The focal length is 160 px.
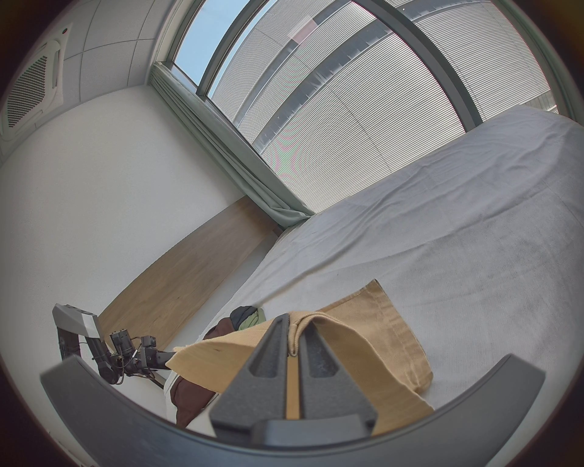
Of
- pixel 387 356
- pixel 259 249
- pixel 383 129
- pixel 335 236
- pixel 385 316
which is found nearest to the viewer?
pixel 387 356

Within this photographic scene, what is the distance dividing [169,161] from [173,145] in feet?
0.674

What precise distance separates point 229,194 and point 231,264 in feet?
2.069

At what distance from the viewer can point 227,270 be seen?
1.020 m

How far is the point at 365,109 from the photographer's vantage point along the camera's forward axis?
2.415 ft

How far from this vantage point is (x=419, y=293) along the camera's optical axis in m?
0.218

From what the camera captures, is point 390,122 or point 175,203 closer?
point 390,122

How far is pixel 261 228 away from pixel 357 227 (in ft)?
2.970

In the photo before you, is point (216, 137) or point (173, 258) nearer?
point (173, 258)

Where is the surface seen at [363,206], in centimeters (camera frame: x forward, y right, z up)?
(69.7, 34.1, 12.7)

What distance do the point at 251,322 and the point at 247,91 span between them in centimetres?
149.0

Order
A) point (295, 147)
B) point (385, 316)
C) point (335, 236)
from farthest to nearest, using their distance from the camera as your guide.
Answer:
point (295, 147)
point (335, 236)
point (385, 316)

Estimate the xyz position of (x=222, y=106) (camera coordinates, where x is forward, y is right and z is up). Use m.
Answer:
(1.095, -0.610, 1.136)

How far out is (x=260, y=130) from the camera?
1083 millimetres

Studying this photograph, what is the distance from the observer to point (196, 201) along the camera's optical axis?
1.090m

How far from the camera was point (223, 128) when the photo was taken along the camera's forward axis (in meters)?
1.068

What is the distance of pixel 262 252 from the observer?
4.169 feet

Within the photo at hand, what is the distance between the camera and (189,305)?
0.782 metres

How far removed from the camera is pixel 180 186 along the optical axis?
1044 millimetres

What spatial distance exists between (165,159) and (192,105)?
53.8cm

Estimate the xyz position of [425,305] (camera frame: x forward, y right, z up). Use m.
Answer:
(0.195, 0.220, -0.117)

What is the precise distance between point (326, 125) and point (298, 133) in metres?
0.209

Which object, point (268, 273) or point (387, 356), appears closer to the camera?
point (387, 356)
